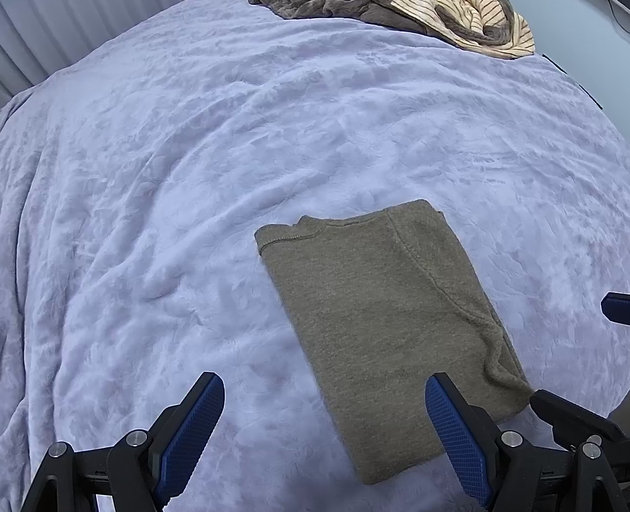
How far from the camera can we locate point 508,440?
6.1 cm

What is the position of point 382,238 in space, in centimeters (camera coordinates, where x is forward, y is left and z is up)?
(33.5, -7.5, 2.0)

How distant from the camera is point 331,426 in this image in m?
0.271

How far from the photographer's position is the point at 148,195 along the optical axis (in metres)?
0.430

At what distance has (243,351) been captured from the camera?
31.8 centimetres

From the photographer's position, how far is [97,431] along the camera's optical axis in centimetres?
28.0

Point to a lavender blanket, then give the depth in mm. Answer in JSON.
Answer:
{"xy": [172, 179], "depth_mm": 440}

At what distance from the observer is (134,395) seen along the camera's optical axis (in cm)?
30.5

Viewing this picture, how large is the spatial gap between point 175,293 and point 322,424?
241 mm

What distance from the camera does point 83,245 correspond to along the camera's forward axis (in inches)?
16.20

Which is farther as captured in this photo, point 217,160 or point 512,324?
point 217,160

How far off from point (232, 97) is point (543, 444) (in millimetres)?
684

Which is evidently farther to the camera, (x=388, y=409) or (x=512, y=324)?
(x=512, y=324)

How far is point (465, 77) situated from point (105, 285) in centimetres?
71.5

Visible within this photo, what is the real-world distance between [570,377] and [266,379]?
14.36 inches

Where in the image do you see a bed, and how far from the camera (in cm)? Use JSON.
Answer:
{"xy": [232, 165], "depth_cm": 42.3}

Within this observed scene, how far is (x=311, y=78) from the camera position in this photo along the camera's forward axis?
1.550 ft

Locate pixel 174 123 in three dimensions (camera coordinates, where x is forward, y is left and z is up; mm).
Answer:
(482, 256, 250)

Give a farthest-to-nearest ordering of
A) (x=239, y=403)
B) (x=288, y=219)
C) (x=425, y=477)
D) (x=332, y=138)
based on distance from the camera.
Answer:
(x=332, y=138)
(x=288, y=219)
(x=239, y=403)
(x=425, y=477)

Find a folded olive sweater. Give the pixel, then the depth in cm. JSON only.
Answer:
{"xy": [390, 322], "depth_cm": 28.5}
